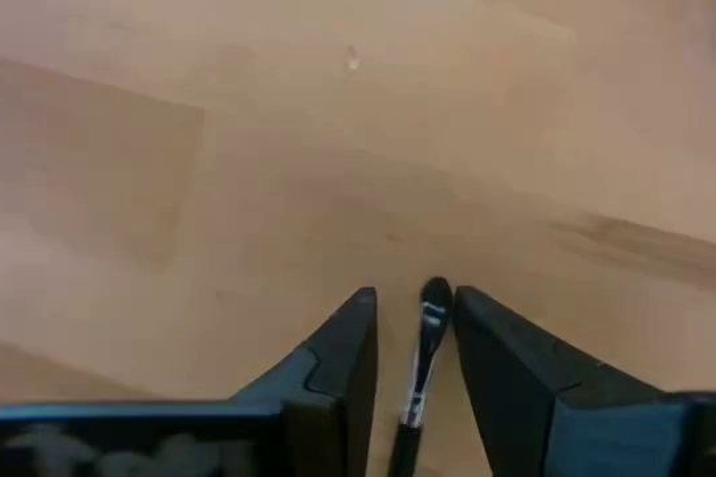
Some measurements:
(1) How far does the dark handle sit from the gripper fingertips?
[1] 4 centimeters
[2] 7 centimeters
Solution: [1]
